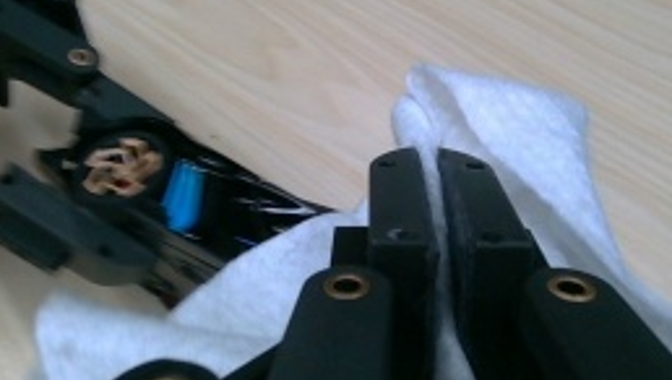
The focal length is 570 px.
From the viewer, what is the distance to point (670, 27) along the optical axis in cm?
25.2

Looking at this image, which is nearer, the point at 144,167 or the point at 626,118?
the point at 144,167

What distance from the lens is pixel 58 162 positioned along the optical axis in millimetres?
145

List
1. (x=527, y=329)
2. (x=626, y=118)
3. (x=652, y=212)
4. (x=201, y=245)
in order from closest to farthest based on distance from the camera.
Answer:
(x=527, y=329)
(x=201, y=245)
(x=652, y=212)
(x=626, y=118)

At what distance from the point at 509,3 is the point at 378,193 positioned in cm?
22.0

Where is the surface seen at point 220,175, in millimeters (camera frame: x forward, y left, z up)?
(135, 27, 4)

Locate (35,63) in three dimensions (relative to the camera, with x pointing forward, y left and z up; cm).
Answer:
(15.4, 8.0, 3.4)

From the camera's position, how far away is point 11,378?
0.566 ft

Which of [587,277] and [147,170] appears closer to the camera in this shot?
[587,277]

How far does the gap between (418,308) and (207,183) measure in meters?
0.07

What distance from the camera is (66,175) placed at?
143 millimetres

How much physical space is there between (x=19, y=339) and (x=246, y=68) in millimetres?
134

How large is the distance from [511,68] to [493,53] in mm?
13

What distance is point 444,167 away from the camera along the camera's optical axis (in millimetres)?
96

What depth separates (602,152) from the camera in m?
0.21

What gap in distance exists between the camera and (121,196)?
0.422ft

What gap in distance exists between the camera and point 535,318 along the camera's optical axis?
2.49 inches
